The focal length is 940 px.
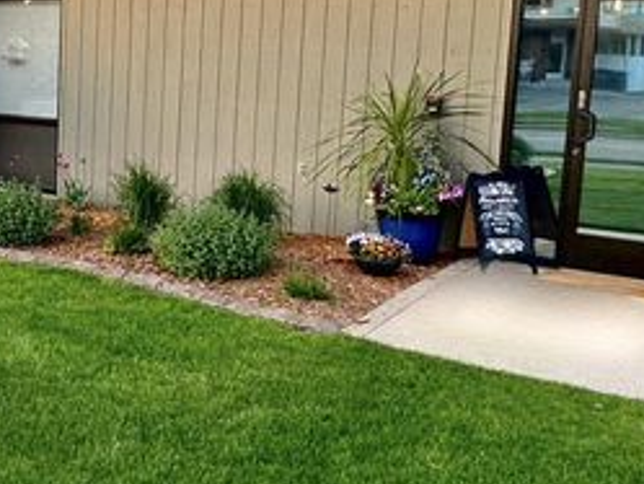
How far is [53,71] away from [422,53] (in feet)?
10.6

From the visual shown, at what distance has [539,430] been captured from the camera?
4.24m

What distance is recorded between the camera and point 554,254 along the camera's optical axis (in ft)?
23.5

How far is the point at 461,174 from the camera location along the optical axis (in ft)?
23.7

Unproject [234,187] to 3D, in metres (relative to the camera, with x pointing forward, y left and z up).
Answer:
(7.32, 0.70, 0.41)

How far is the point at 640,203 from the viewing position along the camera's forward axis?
6.99 m

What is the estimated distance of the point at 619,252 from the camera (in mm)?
7077

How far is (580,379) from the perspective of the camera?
4998 millimetres

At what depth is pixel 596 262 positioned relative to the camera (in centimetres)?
711

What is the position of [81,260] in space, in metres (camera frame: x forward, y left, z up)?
(6.27, 1.62, -0.14)

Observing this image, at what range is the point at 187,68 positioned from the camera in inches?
304

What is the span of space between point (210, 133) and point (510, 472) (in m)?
4.56

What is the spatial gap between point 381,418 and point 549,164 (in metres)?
3.40

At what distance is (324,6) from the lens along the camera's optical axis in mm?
7251

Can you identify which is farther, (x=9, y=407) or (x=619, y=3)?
(x=619, y=3)

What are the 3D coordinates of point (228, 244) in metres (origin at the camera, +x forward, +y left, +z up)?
(5.99, 0.61, -0.02)

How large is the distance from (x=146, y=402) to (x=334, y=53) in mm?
4001

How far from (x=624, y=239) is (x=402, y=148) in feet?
4.78

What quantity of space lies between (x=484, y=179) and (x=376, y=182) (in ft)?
2.25

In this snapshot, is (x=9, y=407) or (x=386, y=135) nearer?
(x=9, y=407)
